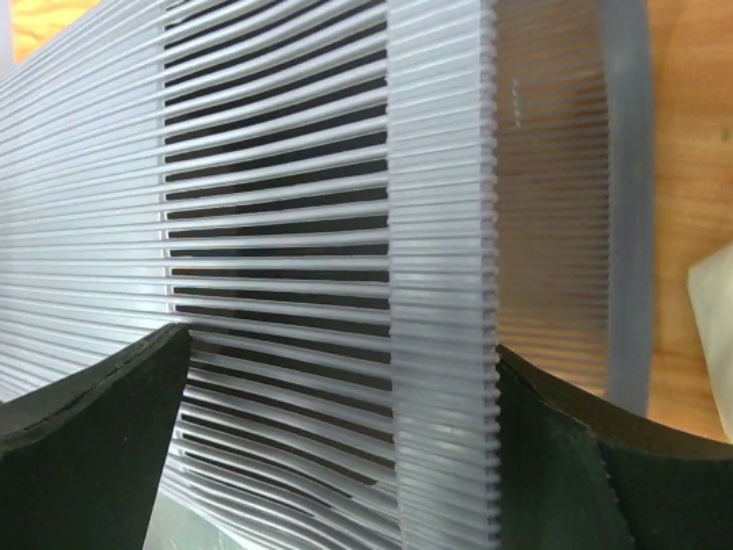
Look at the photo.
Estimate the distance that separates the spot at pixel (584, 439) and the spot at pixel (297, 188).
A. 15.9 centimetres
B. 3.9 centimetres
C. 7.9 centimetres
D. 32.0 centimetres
C.

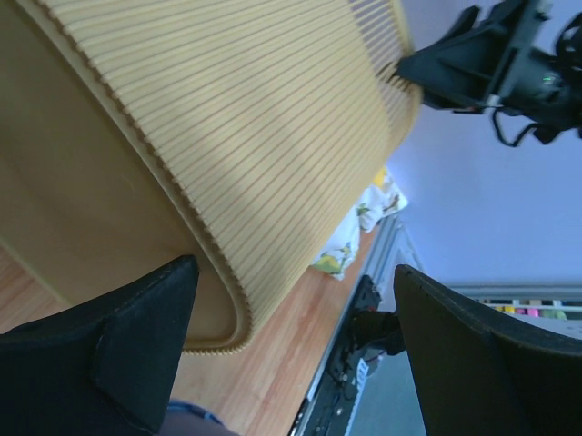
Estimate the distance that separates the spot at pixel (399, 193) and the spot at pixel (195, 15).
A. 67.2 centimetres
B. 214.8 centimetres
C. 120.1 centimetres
A.

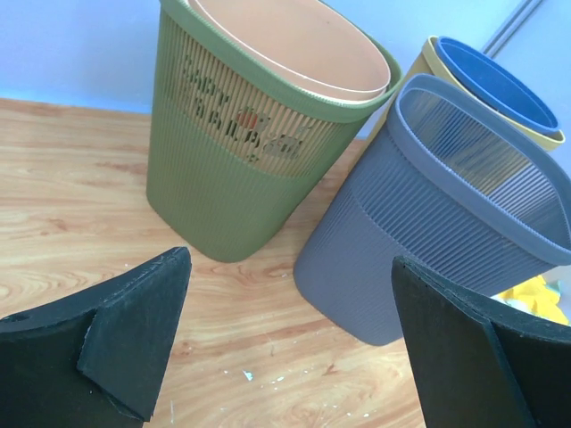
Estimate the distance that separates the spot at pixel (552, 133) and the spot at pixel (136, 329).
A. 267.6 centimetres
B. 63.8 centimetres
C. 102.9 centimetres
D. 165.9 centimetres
B.

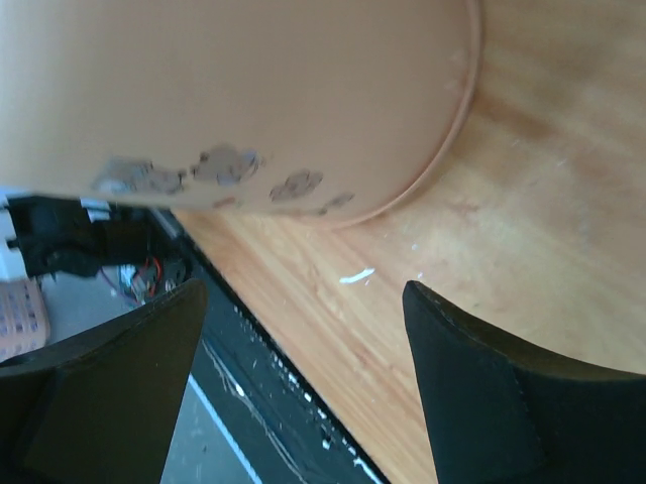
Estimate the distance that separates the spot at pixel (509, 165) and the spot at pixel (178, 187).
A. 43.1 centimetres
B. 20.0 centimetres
B.

